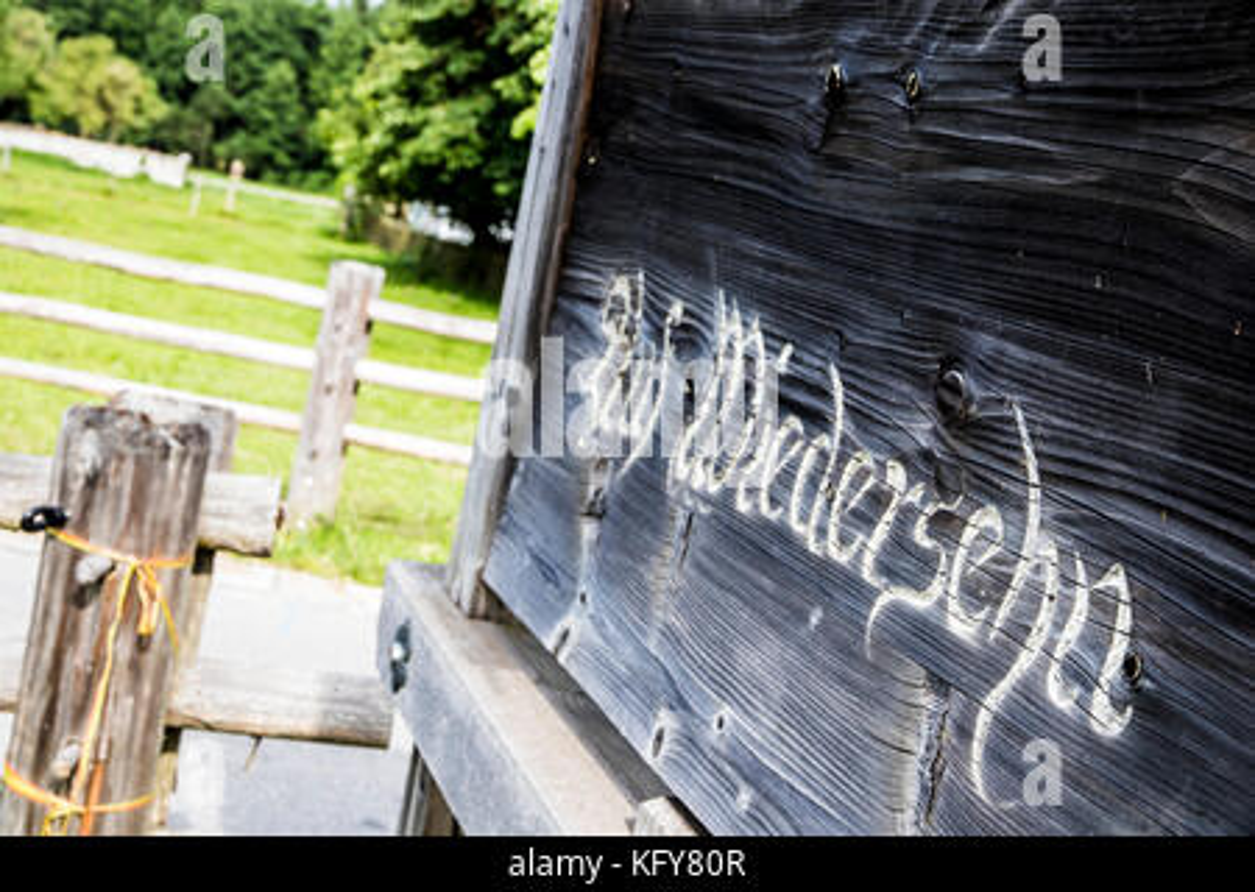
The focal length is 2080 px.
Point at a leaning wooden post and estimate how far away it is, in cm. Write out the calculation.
Location: (199, 570)
Edges: (160, 826), (193, 402)
Apparent size = √((193 - 160)² + (826 - 402)²) = 425 px
Real size ≈ 50.0 cm
Depth = focal length × real size / apparent size = 2080 × 50.0 / 425 = 244.7 cm
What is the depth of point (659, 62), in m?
1.617
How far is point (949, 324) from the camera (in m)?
1.339
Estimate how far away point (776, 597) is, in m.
1.425
